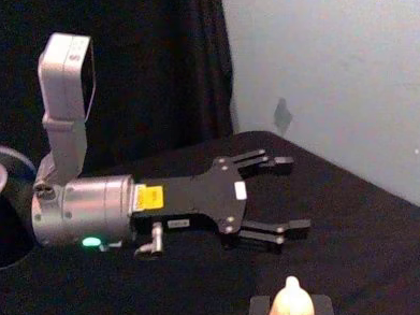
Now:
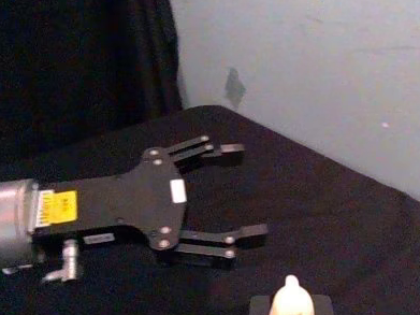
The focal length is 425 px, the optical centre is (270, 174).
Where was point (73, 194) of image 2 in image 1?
[160, 188]
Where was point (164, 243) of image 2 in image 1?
[230, 228]
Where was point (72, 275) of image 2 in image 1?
[159, 248]
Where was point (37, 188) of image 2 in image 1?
[133, 182]
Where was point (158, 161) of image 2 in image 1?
[225, 167]
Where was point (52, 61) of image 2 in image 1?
[124, 88]
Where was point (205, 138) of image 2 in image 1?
[262, 151]
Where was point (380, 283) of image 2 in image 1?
[406, 285]
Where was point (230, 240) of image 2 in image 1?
[280, 230]
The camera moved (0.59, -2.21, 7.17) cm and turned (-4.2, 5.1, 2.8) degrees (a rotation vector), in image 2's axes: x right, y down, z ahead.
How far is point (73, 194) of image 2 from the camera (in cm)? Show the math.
In image 1: (160, 188)
Lens distortion: small
With the camera's turn undone = (160, 188) rotated by (4.2, -5.1, -2.8) degrees = (119, 163)
Parallax in x = 119 - 73 = 46 px
Pixels from centre = 119 - 270 = -151 px
Depth = (focal length * move right - pixels from centre * move ahead) / parallax = (425 * 0.59 - (-151) * 7.17) / 46 = (250.75 - (-1082.67)) / 46 = 1333.42 / 46 = 29.0 cm
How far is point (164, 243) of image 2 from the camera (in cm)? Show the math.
In image 1: (230, 228)
Lens distortion: small
With the camera's turn undone = (230, 228) rotated by (4.2, -5.1, -2.8) degrees = (194, 200)
Parallax in y = 200 - 243 = -43 px
Pixels from centre = 200 - 174 = 26 px
Depth = (focal length * move down - pixels from centre * move ahead) / parallax = (425 * (-2.21) - 26 * 7.17) / (-43) = (-939.25 - 186.42) / (-43) = -1125.67 / (-43) = 26.2 cm
